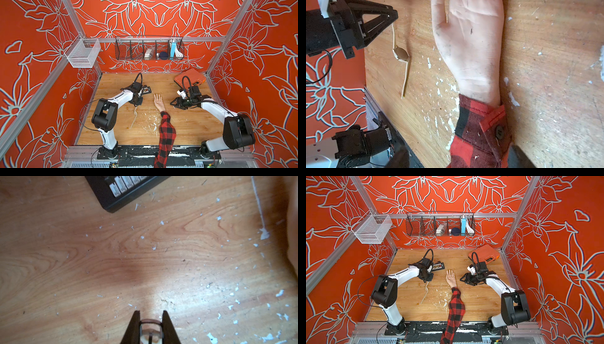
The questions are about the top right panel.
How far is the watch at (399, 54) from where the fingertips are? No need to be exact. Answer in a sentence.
The fingertips are 33 cm from the watch at (399, 54).

